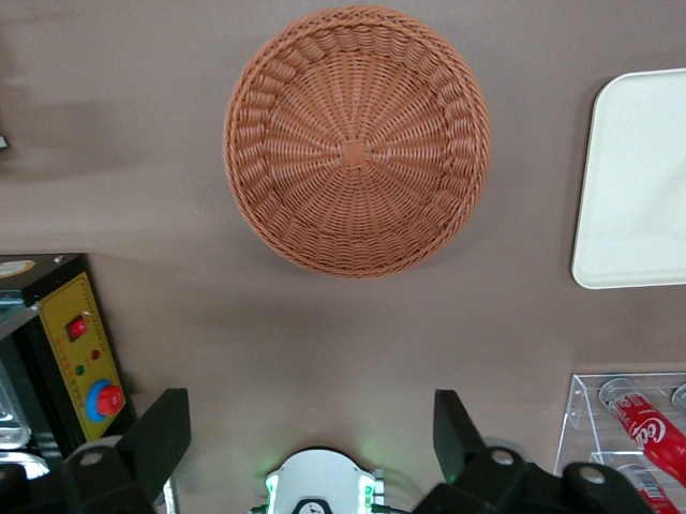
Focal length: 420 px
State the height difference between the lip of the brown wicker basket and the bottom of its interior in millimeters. 45
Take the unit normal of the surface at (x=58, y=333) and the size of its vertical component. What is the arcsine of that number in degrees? 0
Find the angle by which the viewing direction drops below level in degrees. 68
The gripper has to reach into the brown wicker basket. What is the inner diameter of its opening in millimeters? 273
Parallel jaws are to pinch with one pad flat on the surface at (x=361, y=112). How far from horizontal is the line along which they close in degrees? 90
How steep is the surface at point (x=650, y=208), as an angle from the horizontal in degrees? 0
